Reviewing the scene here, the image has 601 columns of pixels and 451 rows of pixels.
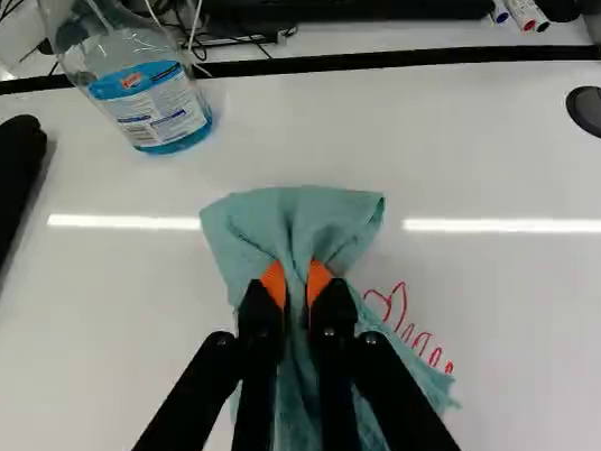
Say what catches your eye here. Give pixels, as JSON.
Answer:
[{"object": "towel", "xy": [301, 219]}, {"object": "round black disc", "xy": [600, 113]}]

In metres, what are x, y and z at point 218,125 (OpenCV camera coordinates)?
(-0.115, -0.139, 0.369)

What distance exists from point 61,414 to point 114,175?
0.265 meters

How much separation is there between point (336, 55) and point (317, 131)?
143 millimetres

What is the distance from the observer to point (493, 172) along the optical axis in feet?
1.051

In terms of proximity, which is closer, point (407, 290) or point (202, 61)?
point (407, 290)

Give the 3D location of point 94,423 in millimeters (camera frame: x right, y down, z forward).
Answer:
(-185, 178, 230)

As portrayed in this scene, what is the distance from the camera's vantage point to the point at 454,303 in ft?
0.873

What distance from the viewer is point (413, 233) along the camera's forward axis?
29.7 centimetres

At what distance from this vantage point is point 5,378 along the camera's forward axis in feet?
0.811

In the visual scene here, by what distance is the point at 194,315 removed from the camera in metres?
0.271

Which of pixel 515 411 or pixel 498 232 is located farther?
pixel 498 232

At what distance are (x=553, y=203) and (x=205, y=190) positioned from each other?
15.85 inches

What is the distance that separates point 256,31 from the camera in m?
0.410

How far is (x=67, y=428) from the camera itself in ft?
0.748

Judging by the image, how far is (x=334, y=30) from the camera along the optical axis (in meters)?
0.419

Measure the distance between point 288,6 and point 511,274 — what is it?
0.464 metres

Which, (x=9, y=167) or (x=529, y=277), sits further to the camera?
(x=9, y=167)
